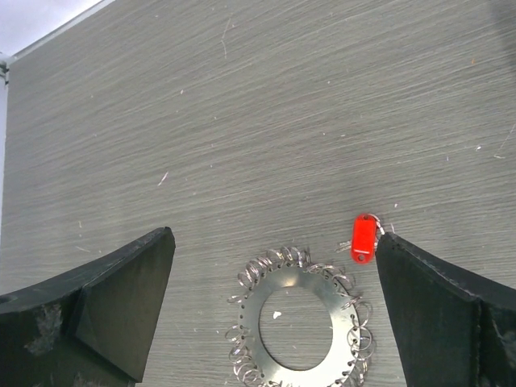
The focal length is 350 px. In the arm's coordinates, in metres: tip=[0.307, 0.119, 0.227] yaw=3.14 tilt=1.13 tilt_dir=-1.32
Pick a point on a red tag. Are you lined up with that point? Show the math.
Red tag: at (364, 237)
Spot straight below the gripper: (381, 253)
Offset right in the image: about -0.014 m
Offset up in the image: about 0.015 m
Image right, in the arm's axes = (cos(yaw), sin(yaw)) = (cos(3.14), sin(3.14)) = (-1.000, 0.002)
Image up, in the arm's axes = (-sin(yaw), cos(yaw)) = (-0.002, -1.000)
Move = offset right * image right + offset up * image up = -0.014 * (-1.000, 0.002) + 0.015 * (-0.002, -1.000) = (0.014, -0.015) m
Target = tip + move = (0.307, 0.119) + (0.014, -0.015) = (0.321, 0.104) m
Length of the move = sqrt(0.014^2 + (-0.015)^2) = 0.021 m
Lined up (within 0.02 m)? 0.021 >= 0.02, so no
